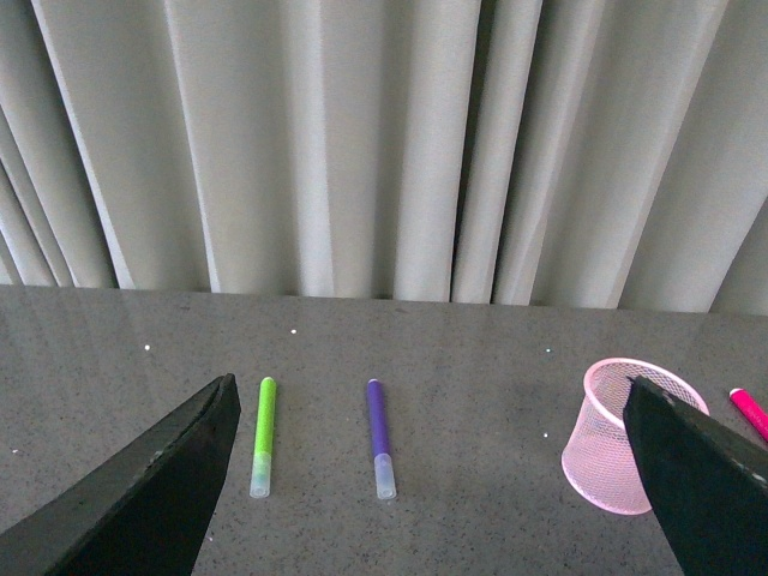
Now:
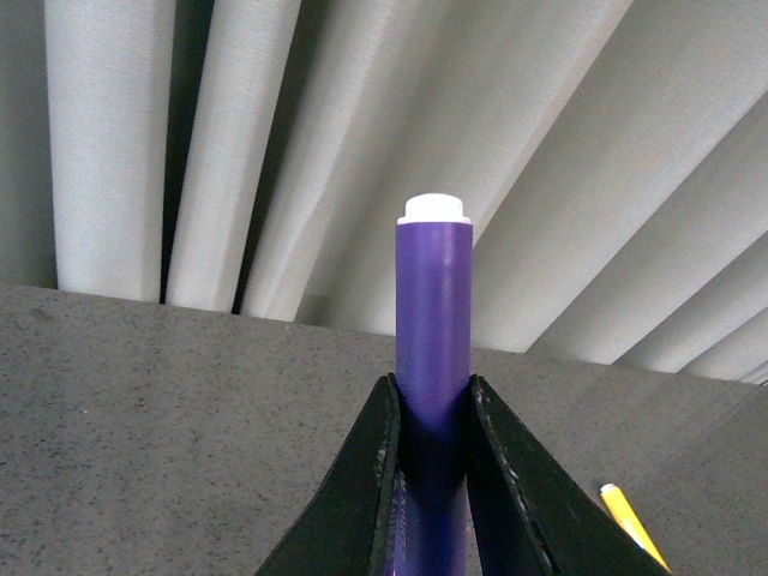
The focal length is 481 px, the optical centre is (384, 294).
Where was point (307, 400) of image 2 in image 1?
[550, 340]
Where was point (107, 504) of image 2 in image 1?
[465, 380]
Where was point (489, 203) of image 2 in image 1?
[643, 201]
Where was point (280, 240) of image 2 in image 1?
[517, 251]
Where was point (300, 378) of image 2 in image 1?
[542, 331]
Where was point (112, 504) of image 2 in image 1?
[467, 380]
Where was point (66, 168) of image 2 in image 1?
[411, 231]
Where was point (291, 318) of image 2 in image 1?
[526, 303]
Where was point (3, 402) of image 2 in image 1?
[403, 344]
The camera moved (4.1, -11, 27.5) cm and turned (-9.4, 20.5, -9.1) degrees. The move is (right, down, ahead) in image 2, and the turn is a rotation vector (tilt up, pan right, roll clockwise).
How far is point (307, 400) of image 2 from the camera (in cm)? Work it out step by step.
Same point in image 1: (550, 340)
Lens distortion: small
With the camera's turn undone = (550, 340) rotated by (9.4, -20.5, 9.1) degrees = (369, 271)
Parallax in y = 271 - 400 = -129 px
Pixels from centre = 271 - 294 = -23 px
Depth = (focal length * move down - pixels from centre * move ahead) / parallax = (481 * (-11) - (-23) * 27.5) / (-129) = (-5291 - (-632.5)) / (-129) = -4658.5 / (-129) = 36.1 cm
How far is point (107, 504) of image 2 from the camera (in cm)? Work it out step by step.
Same point in image 1: (465, 380)
Lens distortion: small
With the camera's turn undone = (465, 380) rotated by (9.4, -20.5, 9.1) degrees = (283, 298)
Parallax in y = 298 - 504 = -206 px
Pixels from centre = 298 - 294 = 4 px
Depth = (focal length * move down - pixels from centre * move ahead) / parallax = (481 * (-11) - 4 * 27.5) / (-206) = (-5291 - 110) / (-206) = -5401 / (-206) = 26.2 cm
